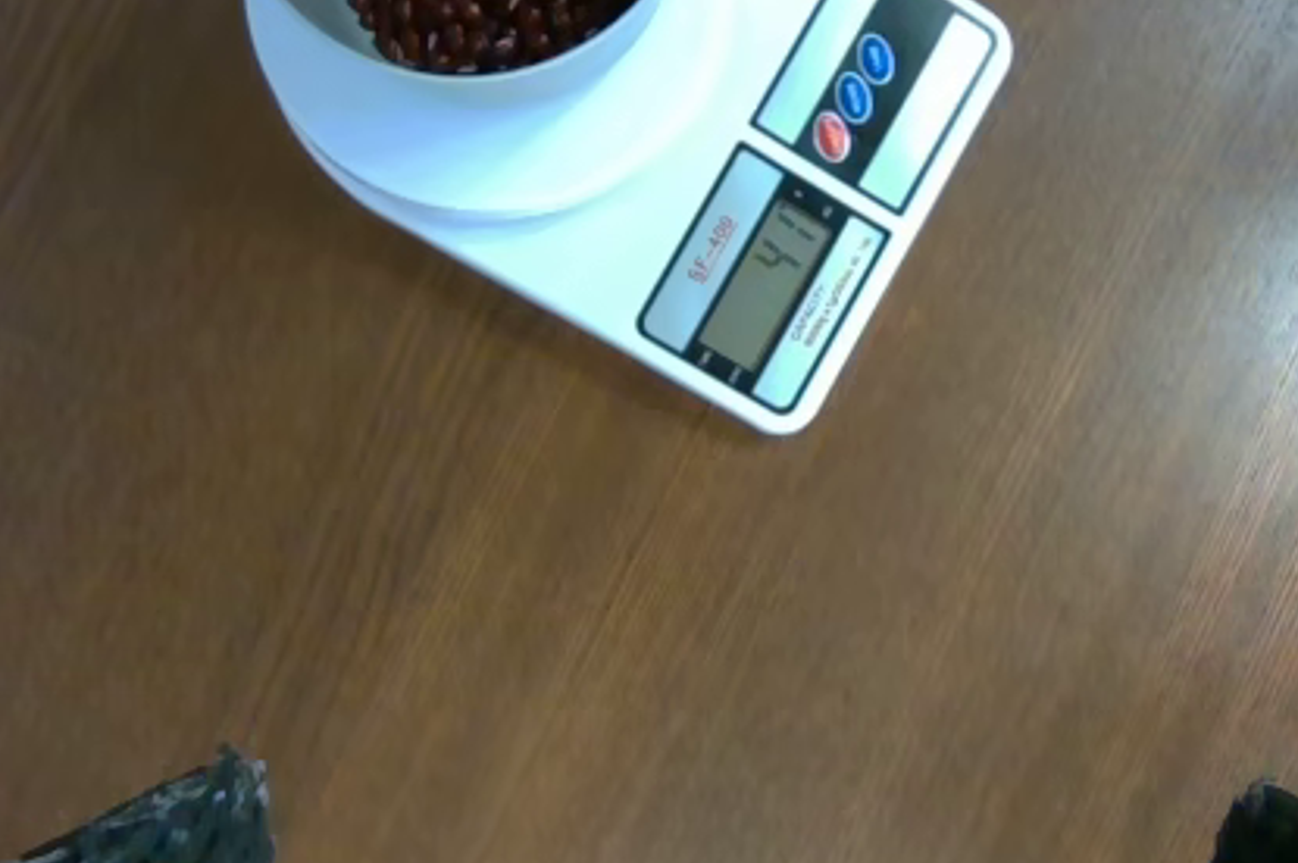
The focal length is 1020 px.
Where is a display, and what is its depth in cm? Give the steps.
Pixel: (789, 248)
Edge pixels: (724, 358), (805, 217)
Apparent size = √((805 - 724)² + (358 - 217)²) = 163 px
True size ≈ 5.1 cm
Distance = focal length × true size / apparent size = 1020 × 5.1 / 163 = 31.9 cm
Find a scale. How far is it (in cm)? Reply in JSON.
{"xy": [689, 201], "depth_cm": 31.4}
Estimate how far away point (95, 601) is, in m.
0.33
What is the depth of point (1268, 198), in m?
0.34
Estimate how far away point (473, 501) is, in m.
0.33
